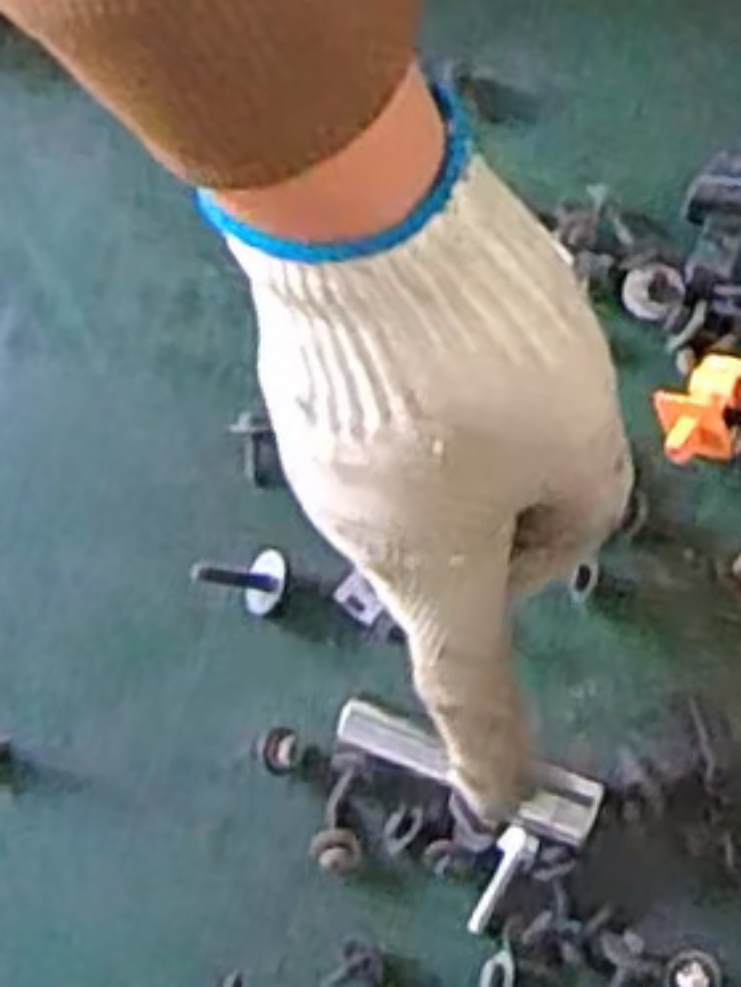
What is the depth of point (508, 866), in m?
0.469
